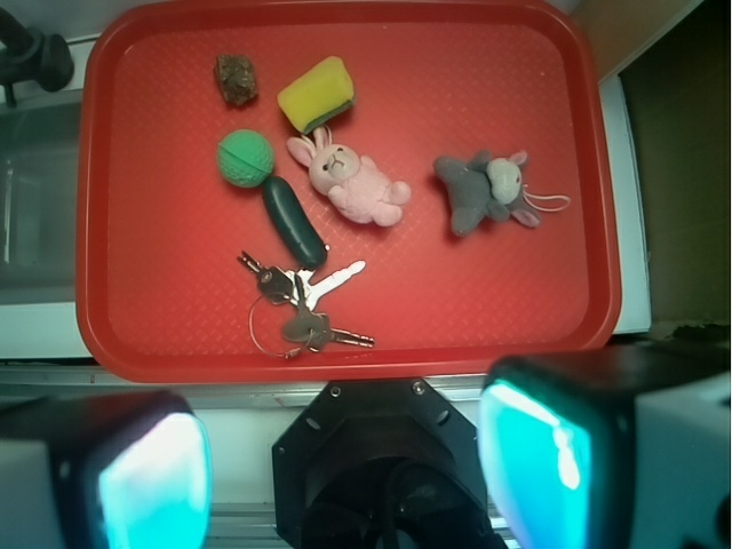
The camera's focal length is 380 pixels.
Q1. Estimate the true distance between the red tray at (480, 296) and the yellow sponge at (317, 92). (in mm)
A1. About 193 millimeters apart.

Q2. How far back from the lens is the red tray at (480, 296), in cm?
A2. It's roughly 28.7 centimeters from the lens.

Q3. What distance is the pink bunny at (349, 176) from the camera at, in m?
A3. Estimated at 0.263 meters.

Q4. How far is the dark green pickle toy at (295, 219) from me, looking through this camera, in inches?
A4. It's 10.8 inches away.

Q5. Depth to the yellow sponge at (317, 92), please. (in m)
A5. The camera is 0.266 meters from the yellow sponge at (317, 92).

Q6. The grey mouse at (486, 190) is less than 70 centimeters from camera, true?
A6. yes

